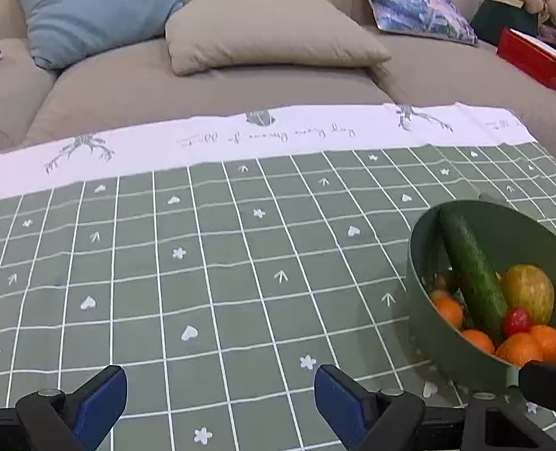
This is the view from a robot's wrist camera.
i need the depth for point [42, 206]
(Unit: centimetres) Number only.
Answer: 49.4
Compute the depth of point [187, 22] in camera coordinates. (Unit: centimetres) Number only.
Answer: 85.9
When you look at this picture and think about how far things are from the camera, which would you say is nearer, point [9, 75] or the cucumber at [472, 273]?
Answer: cucumber at [472, 273]
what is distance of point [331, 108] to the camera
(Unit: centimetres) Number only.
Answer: 72.4
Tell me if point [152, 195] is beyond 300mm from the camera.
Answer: Yes
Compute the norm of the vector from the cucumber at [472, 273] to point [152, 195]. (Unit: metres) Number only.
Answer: 0.376
